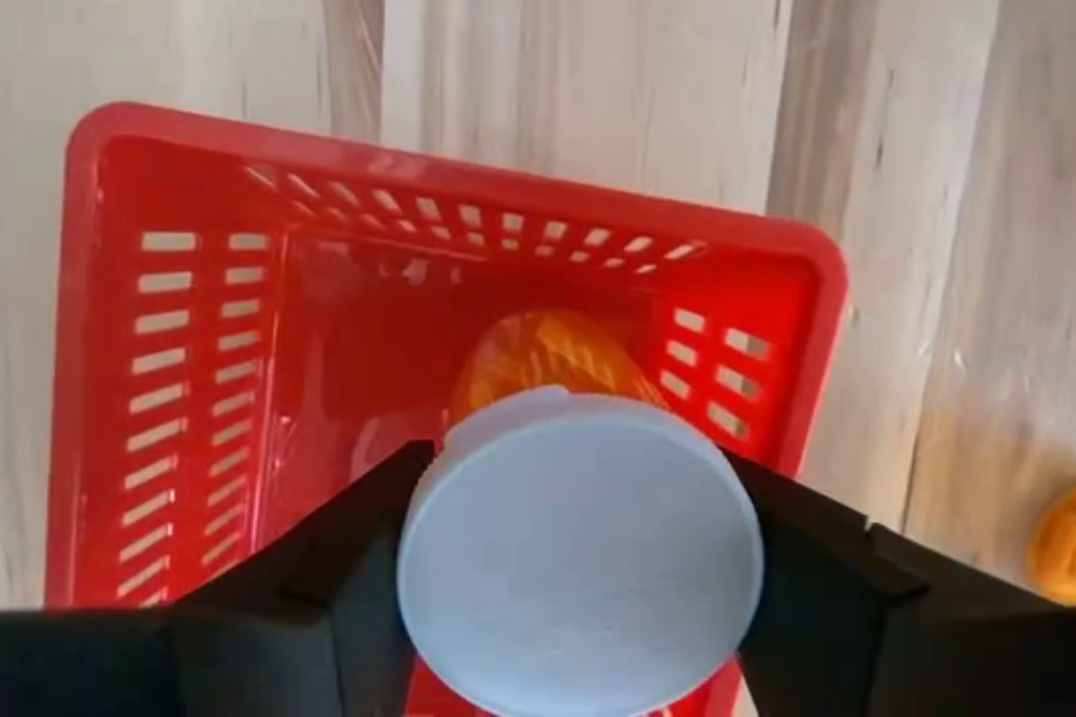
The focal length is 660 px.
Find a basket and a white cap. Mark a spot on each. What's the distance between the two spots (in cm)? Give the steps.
Basket: at (298, 268), depth ≈ 14.9 cm
White cap: at (582, 547), depth ≈ 7.7 cm
Gap in the image plane ≈ 7.1 cm
Depth gap = 14.9 - 7.7 = 7.2 cm
Straight-line distance = √(gap in the image plane² + depth gap²) = √(7.1² + 7.2²) = 10.1 cm
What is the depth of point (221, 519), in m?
0.148
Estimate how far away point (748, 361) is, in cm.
10.9
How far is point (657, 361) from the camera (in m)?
0.144
